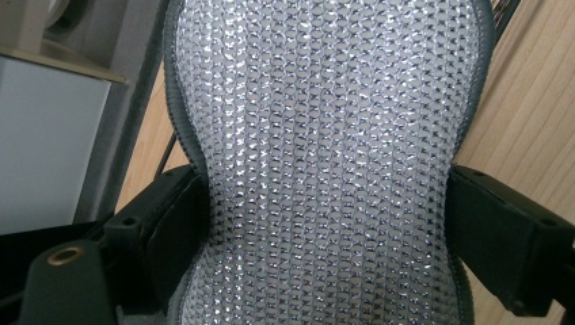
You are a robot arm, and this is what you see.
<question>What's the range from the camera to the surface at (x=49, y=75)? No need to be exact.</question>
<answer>41in</answer>
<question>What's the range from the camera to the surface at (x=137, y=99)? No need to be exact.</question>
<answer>48in</answer>
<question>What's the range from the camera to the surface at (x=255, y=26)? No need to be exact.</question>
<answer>3in</answer>
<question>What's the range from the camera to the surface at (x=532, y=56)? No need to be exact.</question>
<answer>8in</answer>
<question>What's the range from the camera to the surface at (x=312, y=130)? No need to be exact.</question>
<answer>3in</answer>
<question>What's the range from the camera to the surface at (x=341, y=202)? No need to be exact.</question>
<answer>3in</answer>
